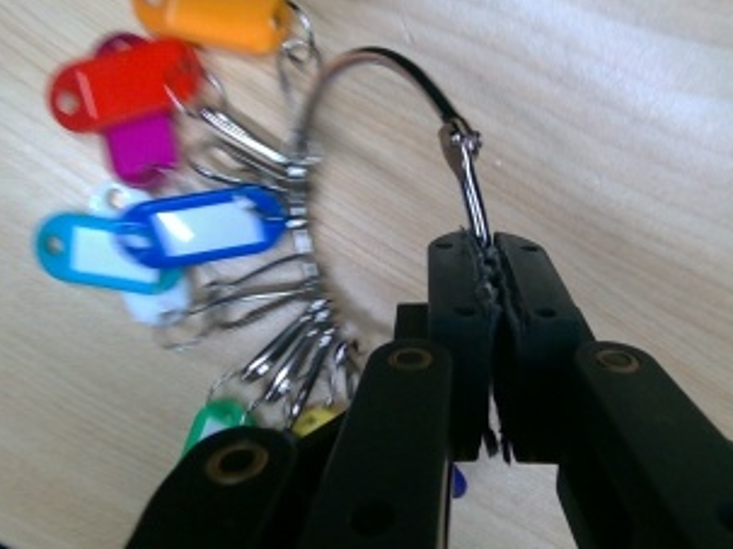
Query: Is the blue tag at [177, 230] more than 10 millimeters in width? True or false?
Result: true
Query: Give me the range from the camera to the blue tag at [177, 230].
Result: about 6.4 inches
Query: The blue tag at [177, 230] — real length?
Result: about 2.0 inches
